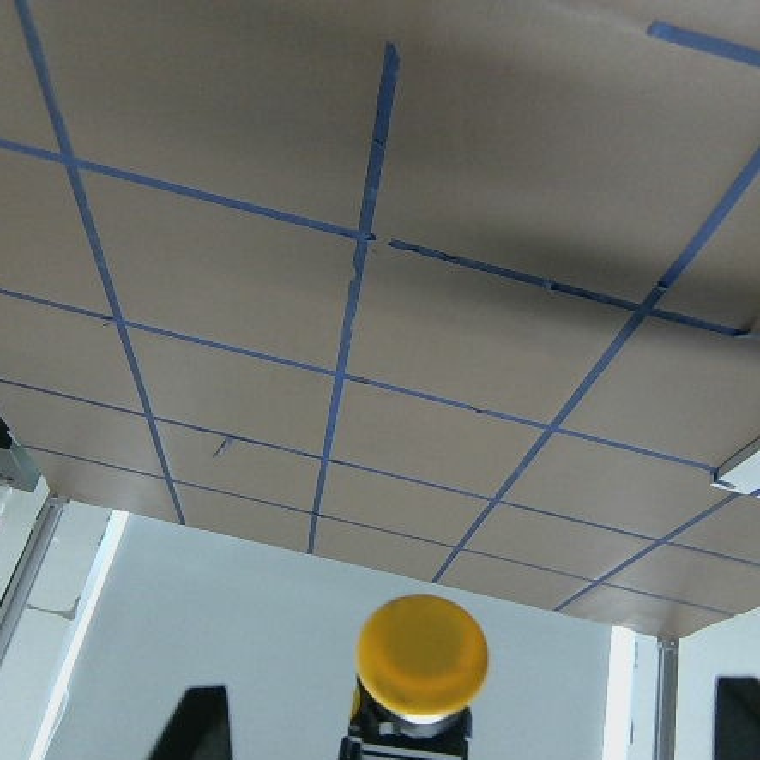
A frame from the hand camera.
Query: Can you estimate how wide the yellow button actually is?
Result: 4.8 cm
